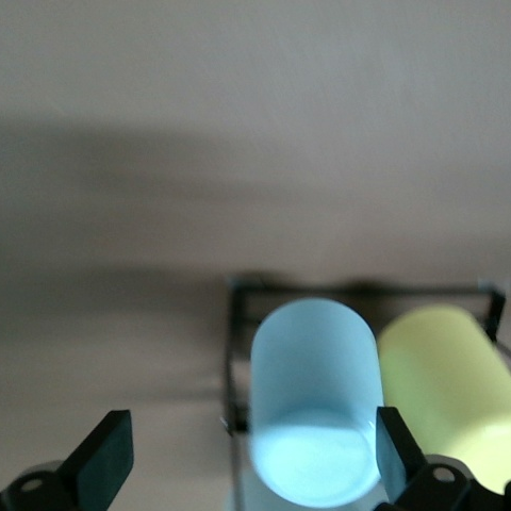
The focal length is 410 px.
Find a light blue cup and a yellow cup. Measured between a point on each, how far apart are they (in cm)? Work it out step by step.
Light blue cup: at (315, 373), depth ≈ 18.1 cm
Yellow cup: at (462, 404), depth ≈ 18.4 cm
Gap across the image ≈ 6.8 cm
Depth gap = 18.4 − 18.1 = 0.3 cm
Distance = √(gap across the image² + depth gap²) = √(6.8² + 0.3²) = 6.8 cm
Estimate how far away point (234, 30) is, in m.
0.25
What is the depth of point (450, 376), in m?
0.20
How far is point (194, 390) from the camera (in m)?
0.34
